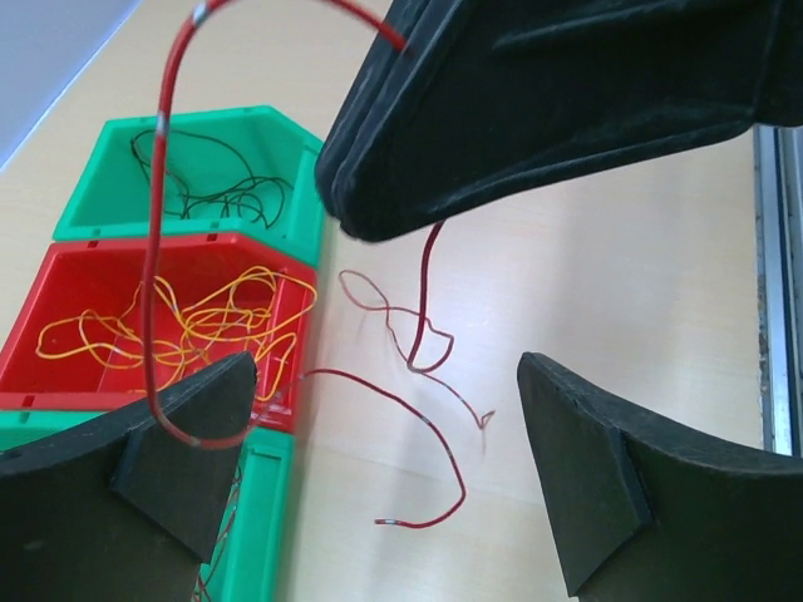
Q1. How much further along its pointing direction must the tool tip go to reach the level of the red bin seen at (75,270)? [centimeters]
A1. 15.6 cm

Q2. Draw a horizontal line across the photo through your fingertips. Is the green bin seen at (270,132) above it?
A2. yes

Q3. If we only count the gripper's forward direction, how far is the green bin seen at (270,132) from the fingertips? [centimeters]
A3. 27.4 cm

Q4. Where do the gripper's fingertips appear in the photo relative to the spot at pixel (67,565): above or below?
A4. above

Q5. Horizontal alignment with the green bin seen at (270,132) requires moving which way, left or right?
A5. left

